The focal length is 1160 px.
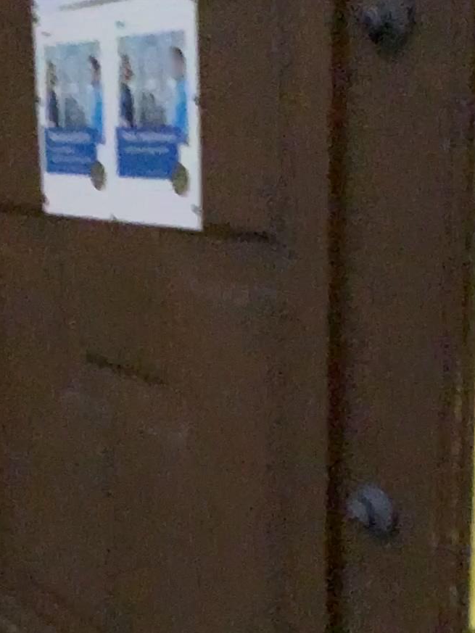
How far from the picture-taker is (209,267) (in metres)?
1.49

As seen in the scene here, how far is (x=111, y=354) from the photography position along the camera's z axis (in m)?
1.71

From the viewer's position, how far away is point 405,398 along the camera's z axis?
3.94 feet

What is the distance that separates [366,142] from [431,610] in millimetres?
491

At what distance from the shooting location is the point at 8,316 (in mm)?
1961

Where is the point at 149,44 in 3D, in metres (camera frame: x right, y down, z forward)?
(-0.12, -0.36, 1.53)

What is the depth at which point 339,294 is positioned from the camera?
127cm

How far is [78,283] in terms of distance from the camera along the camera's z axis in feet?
5.77

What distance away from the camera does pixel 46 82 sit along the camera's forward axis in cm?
177

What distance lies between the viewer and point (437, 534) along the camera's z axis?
3.82 feet

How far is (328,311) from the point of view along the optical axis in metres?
1.29

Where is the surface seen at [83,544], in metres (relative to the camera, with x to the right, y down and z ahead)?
(-0.24, 0.36, 1.83)

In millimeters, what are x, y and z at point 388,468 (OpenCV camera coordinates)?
(162, 163, 1234)
